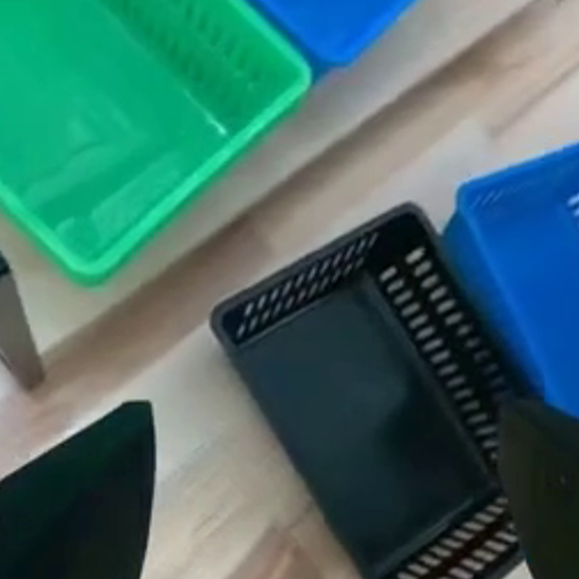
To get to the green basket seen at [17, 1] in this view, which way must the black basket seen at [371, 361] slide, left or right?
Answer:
left
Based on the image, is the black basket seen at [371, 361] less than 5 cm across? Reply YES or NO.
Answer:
NO
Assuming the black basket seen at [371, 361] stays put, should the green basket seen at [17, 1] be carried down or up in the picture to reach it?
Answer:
down
